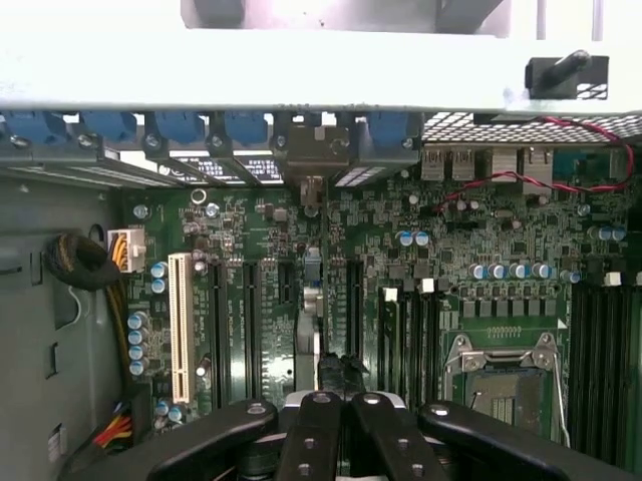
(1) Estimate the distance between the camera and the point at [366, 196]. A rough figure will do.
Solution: approx. 24 centimeters
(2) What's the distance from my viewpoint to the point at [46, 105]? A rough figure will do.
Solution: approx. 8 centimeters
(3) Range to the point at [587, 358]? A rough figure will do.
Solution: approx. 25 centimeters
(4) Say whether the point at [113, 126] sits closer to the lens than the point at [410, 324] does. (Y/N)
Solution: Y
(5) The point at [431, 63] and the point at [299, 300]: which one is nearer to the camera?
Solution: the point at [431, 63]
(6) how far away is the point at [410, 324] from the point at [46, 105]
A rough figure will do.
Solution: approx. 21 centimeters
